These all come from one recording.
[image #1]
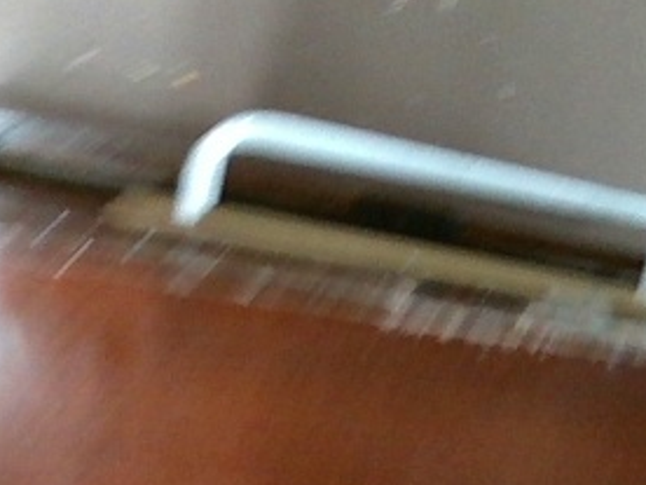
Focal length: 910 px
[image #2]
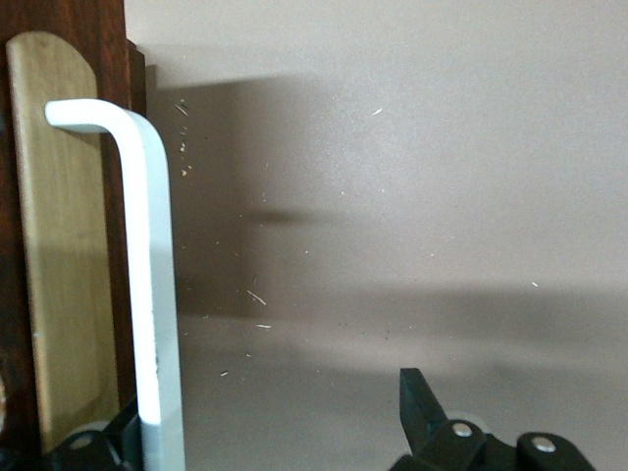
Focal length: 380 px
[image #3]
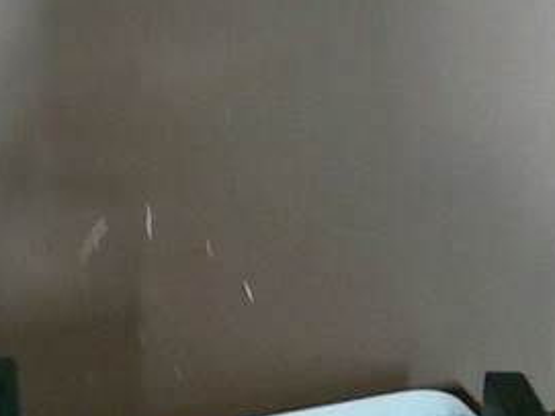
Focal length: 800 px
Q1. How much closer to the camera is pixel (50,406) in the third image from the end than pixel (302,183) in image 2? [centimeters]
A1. 4.2 centimeters

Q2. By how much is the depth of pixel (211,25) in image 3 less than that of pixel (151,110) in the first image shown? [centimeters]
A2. 12.8 centimeters

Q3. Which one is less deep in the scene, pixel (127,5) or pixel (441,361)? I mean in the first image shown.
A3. pixel (441,361)

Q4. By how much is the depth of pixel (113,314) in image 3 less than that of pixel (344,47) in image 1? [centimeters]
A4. 12.0 centimeters

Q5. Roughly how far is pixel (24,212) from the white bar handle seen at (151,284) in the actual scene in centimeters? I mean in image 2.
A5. 4.2 centimeters

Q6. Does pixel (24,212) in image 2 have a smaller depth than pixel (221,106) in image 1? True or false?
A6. true

